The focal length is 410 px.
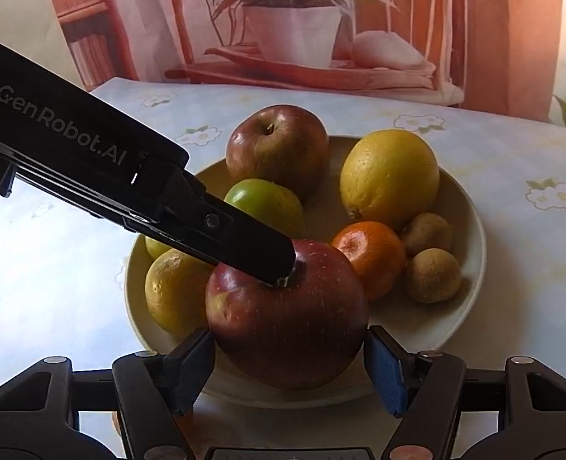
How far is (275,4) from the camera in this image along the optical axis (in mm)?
471

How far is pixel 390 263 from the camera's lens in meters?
0.187

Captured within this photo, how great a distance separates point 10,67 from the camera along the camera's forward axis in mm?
67

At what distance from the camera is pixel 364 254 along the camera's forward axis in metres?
0.186

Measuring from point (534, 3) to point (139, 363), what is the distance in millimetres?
468

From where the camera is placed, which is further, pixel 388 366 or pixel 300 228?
pixel 300 228

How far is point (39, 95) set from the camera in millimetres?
72

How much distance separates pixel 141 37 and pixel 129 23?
0.033 metres

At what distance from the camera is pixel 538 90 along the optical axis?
0.397m

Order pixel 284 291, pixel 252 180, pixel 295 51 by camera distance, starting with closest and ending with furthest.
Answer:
pixel 284 291 → pixel 252 180 → pixel 295 51

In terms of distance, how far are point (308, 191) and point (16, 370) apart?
0.711ft

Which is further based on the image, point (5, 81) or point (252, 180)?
point (252, 180)

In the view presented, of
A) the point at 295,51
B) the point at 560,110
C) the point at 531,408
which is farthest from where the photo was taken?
the point at 295,51

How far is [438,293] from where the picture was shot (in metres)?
0.181

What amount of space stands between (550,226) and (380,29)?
316 mm

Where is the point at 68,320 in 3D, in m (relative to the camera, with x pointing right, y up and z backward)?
(-0.137, -0.057, -0.236)

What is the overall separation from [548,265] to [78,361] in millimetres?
275

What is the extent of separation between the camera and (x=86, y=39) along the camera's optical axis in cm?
65.9

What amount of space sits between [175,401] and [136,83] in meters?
0.559

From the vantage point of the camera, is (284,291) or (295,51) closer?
(284,291)

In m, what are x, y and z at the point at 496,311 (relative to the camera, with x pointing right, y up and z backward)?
(0.108, -0.041, -0.189)

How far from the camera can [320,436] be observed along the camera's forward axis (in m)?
0.162

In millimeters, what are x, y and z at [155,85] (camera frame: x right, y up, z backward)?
(-173, 195, -524)
